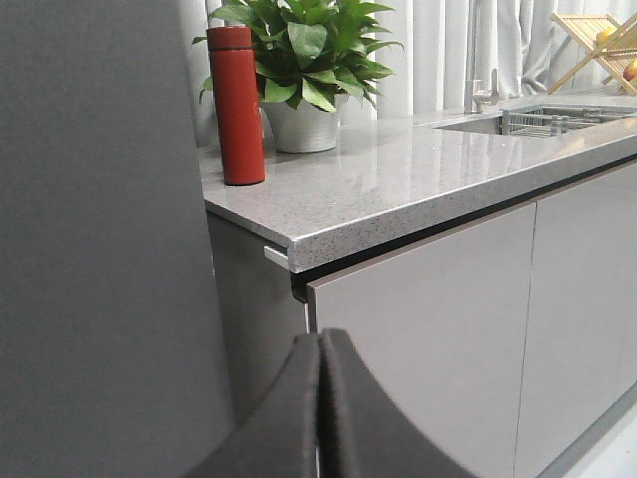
Could you tell me the width of the red bottle?
Answer: 0.067 meters
How long is the red bottle physically?
Answer: 0.247 meters
Tell me the distance from the viewpoint to the potted plant.
Answer: 0.920 meters
Let me know the depth of the dark grey panel.
Answer: 0.477 meters
How far is the red bottle from where the picture was taken?
Answer: 0.775 meters
